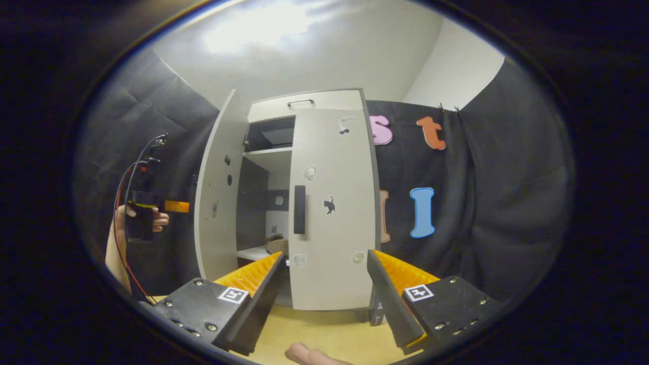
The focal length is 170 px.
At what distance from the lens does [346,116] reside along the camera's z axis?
559 millimetres

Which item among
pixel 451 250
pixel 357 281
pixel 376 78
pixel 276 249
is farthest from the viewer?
pixel 376 78

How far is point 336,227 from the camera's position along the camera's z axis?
0.461 meters

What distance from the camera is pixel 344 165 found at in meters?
0.510

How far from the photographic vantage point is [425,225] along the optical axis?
76.0 cm

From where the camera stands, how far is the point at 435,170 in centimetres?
80.9

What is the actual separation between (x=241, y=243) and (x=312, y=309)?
0.402 metres

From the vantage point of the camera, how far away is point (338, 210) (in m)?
0.476

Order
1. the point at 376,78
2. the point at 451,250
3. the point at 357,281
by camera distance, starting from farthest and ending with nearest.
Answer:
the point at 376,78 > the point at 451,250 > the point at 357,281

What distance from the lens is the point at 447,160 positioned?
0.806 metres

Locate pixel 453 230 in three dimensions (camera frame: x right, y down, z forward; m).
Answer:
(0.766, 0.302, 0.721)

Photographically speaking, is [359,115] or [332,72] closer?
[359,115]

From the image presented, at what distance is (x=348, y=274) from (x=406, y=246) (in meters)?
0.509

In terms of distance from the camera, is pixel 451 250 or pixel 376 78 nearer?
pixel 451 250

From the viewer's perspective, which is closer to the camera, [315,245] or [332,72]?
[315,245]

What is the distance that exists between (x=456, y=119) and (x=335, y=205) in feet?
3.993

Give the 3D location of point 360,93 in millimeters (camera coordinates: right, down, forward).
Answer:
(151, -459, 591)

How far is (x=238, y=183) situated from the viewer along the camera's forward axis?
1.821 feet

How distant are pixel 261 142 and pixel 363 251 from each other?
695mm

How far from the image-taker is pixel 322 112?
57.4 centimetres

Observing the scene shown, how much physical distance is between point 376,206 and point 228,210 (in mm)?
492

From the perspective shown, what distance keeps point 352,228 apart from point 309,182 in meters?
0.208

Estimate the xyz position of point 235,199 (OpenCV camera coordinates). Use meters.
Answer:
(-0.333, 0.056, 0.531)
